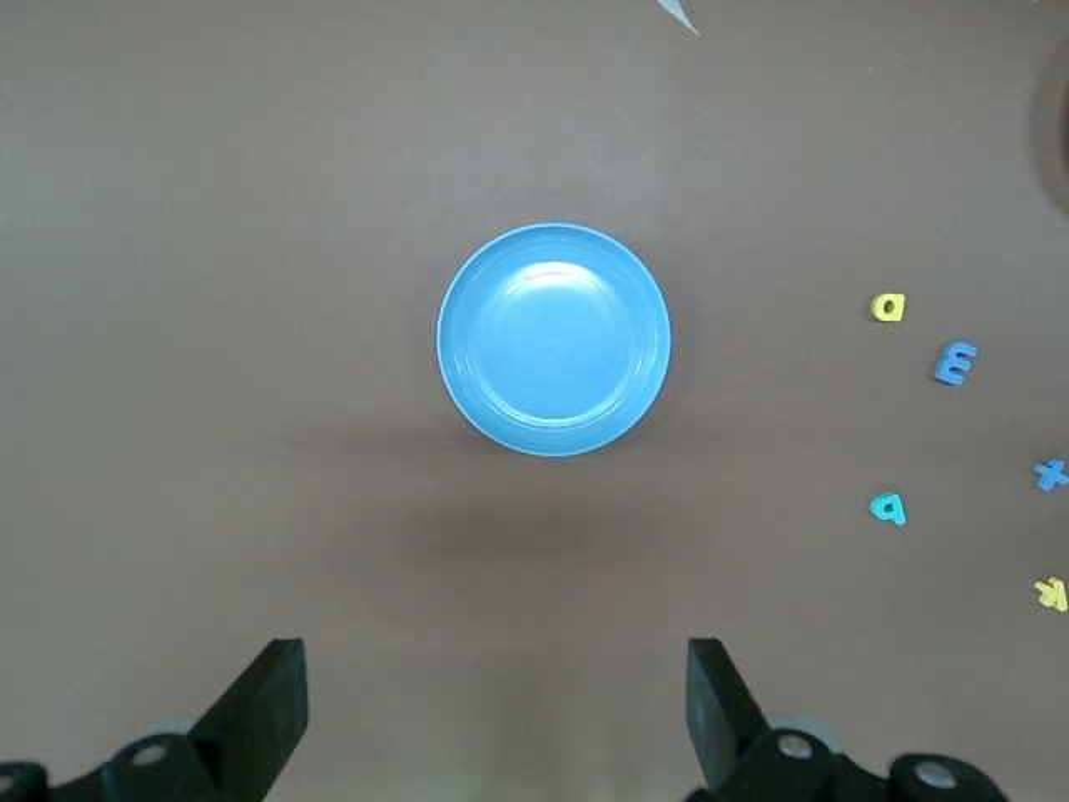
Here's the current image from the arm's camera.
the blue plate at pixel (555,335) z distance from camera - 56.6 cm.
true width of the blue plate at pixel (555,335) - 19.6 cm.
